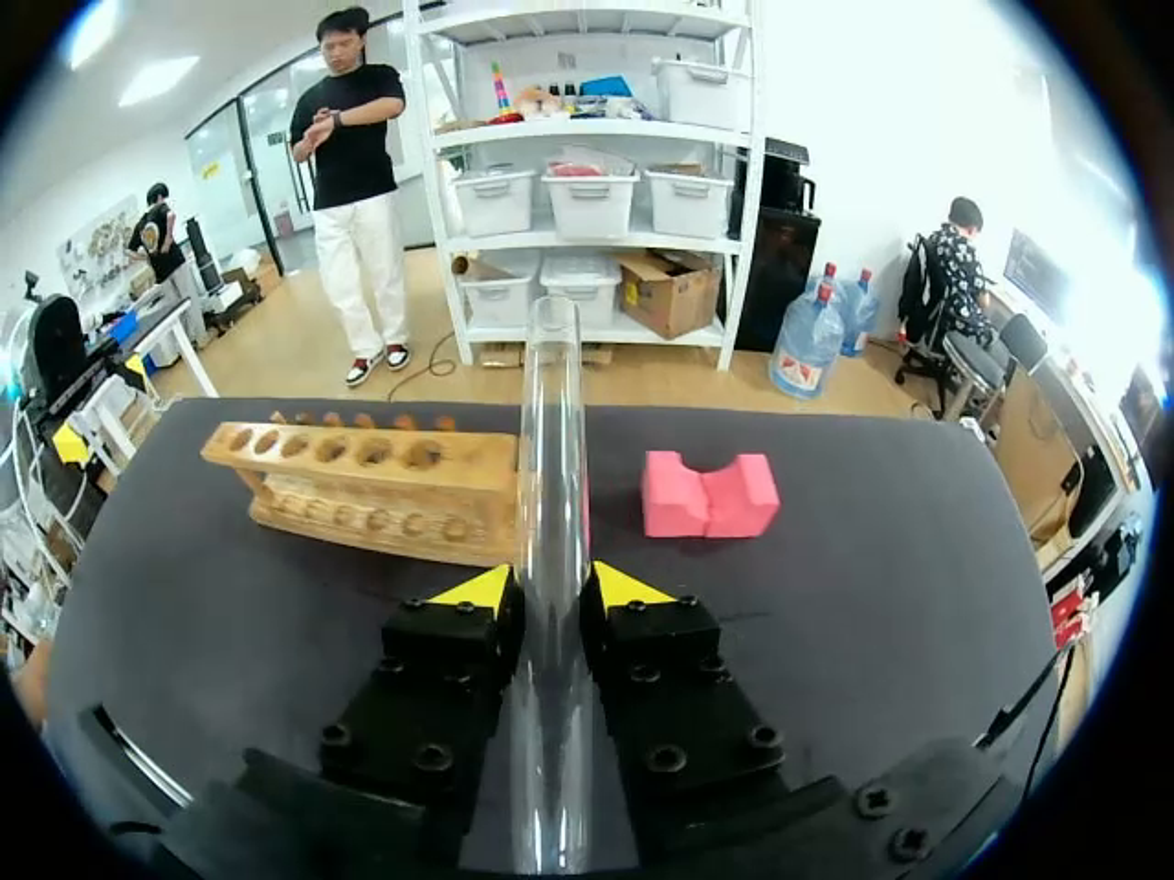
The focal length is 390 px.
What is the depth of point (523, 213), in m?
1.221
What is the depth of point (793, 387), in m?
1.422
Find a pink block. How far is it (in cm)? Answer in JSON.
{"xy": [674, 503], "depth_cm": 21.5}
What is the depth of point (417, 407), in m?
0.344
